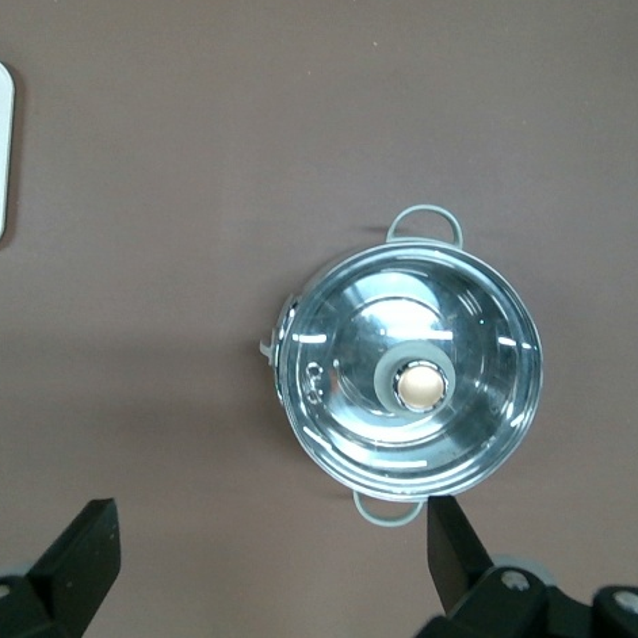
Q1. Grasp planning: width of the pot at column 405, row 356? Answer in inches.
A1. 9.4 inches

